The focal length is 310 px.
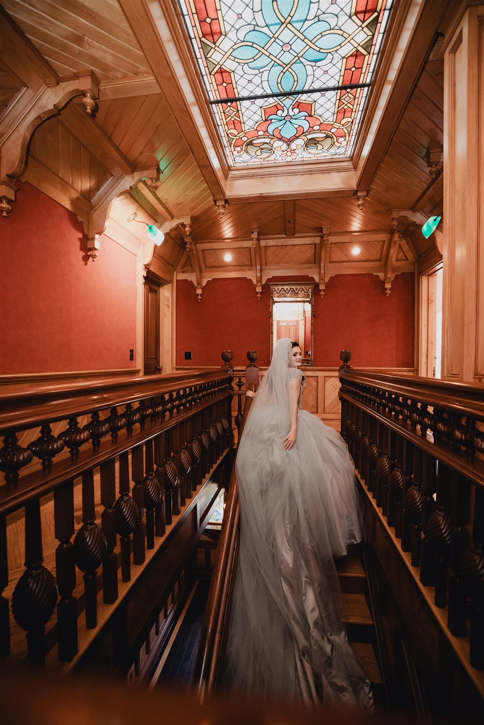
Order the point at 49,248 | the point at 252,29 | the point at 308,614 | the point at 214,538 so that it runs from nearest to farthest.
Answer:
1. the point at 308,614
2. the point at 252,29
3. the point at 49,248
4. the point at 214,538

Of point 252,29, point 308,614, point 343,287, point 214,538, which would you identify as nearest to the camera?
point 308,614

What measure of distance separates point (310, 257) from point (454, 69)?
4017 mm

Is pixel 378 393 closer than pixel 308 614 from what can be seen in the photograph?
No

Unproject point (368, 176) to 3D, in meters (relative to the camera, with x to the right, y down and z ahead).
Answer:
(1.63, -2.40, 4.02)

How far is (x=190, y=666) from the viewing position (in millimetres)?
2732

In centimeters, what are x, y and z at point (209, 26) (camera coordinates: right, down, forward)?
(-27, -277, 256)

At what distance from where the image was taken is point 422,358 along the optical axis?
5703 mm

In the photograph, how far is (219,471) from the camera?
3334mm

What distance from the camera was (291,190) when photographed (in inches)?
177

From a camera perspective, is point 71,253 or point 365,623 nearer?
point 365,623

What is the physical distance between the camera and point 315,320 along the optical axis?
6188 mm

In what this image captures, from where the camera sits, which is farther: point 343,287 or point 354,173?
point 343,287

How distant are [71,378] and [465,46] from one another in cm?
419

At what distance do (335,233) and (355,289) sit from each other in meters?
1.13

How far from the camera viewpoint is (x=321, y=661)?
5.10 feet

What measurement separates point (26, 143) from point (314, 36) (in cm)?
259

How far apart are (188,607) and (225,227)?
18.4 ft

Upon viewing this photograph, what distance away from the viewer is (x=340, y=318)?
6133mm

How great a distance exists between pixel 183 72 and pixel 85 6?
2.76ft

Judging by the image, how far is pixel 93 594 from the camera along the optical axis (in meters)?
1.12

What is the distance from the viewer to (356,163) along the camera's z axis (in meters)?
4.16

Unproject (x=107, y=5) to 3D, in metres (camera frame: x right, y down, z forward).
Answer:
(-0.90, -2.38, 2.07)
